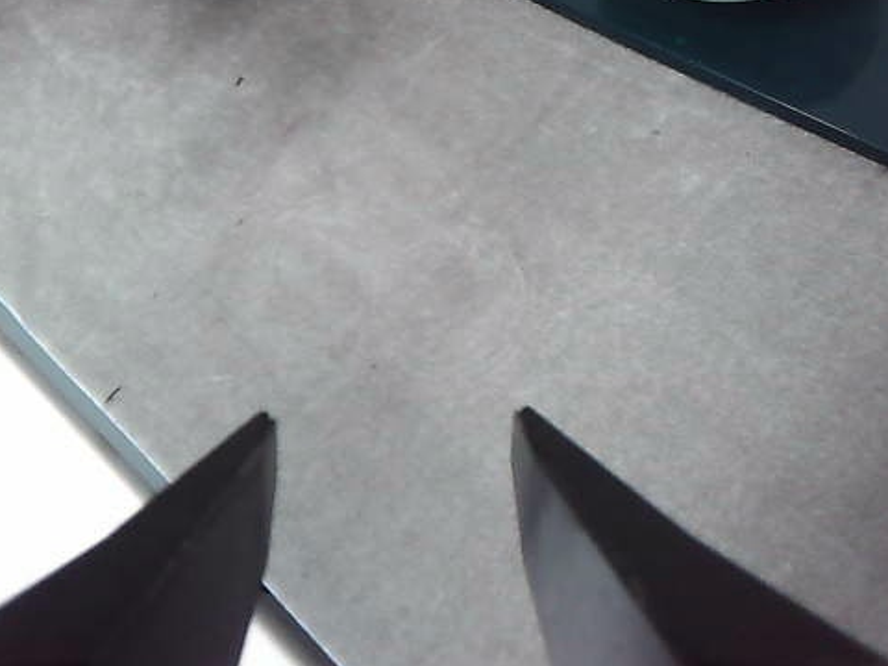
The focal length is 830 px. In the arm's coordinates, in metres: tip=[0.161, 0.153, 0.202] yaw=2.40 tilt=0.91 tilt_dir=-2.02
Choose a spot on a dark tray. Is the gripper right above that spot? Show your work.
Dark tray: pixel (853, 56)
Spot straight below the gripper: (580, 574)
Gap right in the picture ≈ 0.120 m
Gap up in the picture ≈ 0.177 m
Picture right, in the arm's axes = (cos(yaw), sin(yaw)) = (cos(2.40), sin(2.40)) = (-0.737, 0.675)
Picture up, in the arm's axes = (-sin(yaw), cos(yaw)) = (-0.675, -0.737)
Move = gap right · picture right + gap up · picture up = 0.120 · (-0.737, 0.675) + 0.177 · (-0.675, -0.737) = (-0.208, -0.049) m
Goal = tip + move = (0.161, 0.153) + (-0.208, -0.049) = (-0.047, 0.104) m
Distance to move = √((-0.208)² + (-0.049)²) = 0.214 m
Lined up (within 0.02 m)? 0.214 ≥ 0.02, so no
